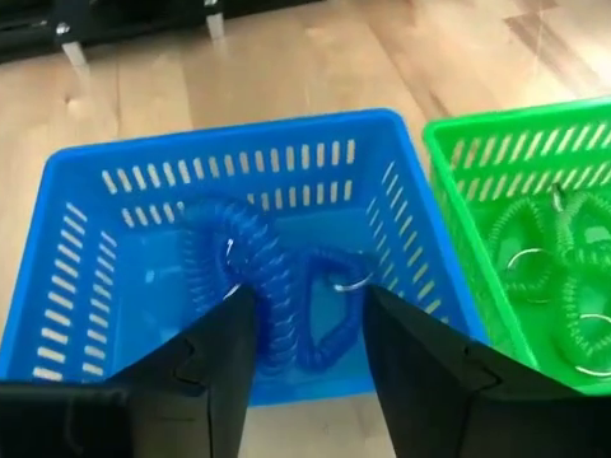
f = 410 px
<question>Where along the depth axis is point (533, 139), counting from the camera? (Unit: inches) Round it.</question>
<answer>7 inches.</answer>
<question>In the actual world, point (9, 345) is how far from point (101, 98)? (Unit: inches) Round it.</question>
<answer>The distance is about 8 inches.</answer>
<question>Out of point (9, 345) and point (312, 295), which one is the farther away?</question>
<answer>Point (312, 295) is further away.</answer>
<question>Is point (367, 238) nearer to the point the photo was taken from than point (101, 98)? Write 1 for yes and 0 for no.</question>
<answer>1</answer>
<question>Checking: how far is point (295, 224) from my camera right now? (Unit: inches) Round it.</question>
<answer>Point (295, 224) sits about 8 inches away.</answer>
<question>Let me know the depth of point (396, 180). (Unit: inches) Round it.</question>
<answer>That's 7 inches.</answer>
